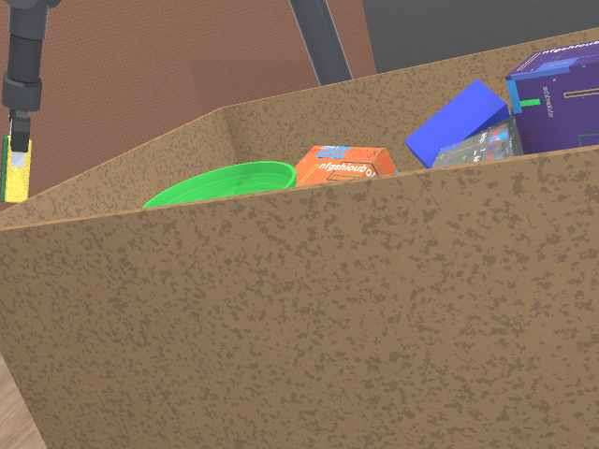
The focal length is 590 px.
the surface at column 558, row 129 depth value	480 mm
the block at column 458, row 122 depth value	494 mm
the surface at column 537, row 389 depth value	285 mm
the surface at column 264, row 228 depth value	305 mm
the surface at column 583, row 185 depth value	240 mm
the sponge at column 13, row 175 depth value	921 mm
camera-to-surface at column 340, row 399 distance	333 mm
